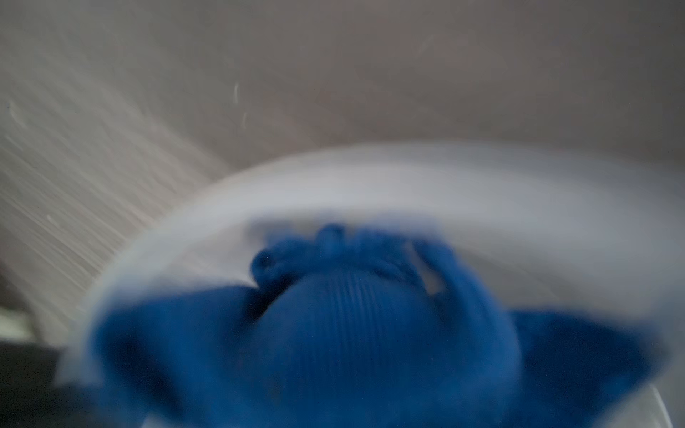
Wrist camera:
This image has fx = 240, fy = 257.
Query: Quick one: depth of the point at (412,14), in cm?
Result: Depth: 10.0 centimetres.
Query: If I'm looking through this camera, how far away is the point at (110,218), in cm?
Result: Roughly 15.5 centimetres.
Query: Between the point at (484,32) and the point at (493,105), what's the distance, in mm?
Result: approx 27 millimetres
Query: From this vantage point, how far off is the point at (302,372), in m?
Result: 0.068 metres.
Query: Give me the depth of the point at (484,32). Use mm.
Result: It's roughly 94 millimetres from the lens.
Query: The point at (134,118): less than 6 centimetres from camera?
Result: No
